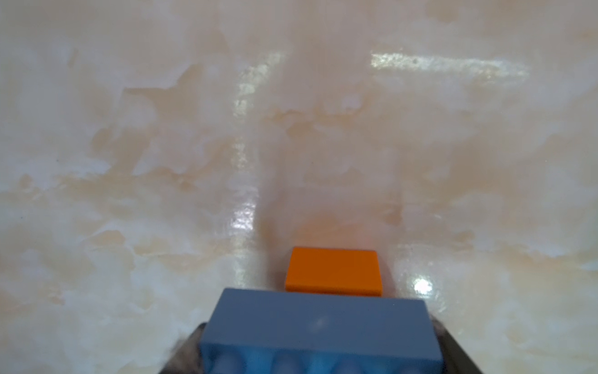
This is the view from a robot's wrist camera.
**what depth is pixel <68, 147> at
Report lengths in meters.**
It's roughly 0.113m from the lens.

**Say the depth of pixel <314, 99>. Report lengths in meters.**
Depth: 0.097m.

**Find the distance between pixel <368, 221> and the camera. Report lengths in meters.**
Somewhere near 0.111m.

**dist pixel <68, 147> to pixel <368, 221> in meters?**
Approximately 0.111m.

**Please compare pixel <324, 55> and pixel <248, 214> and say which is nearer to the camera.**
Pixel <324, 55> is nearer the lens.

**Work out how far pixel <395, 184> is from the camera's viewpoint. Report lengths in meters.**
0.105m.

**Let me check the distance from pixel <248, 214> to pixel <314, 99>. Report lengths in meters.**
About 0.047m, straight-line.

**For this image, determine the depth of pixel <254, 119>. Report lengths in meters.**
Looks like 0.102m.

